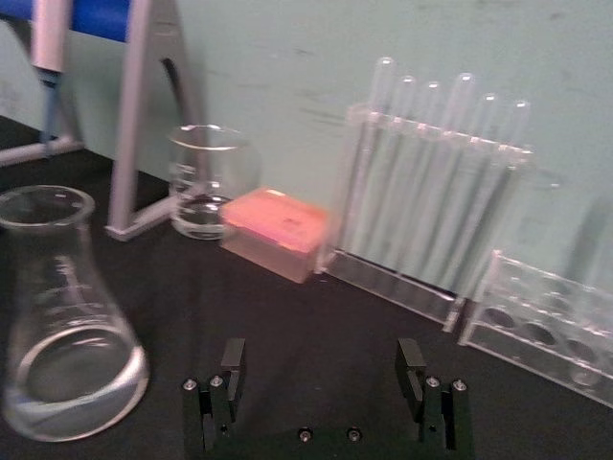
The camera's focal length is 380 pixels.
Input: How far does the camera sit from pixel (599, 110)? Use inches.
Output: 12.3 inches
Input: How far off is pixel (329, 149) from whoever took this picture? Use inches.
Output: 17.3 inches
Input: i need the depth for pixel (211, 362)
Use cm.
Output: 30.4 centimeters
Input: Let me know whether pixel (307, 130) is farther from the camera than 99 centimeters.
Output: No
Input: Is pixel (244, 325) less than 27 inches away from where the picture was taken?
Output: Yes
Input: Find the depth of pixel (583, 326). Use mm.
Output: 350 millimeters
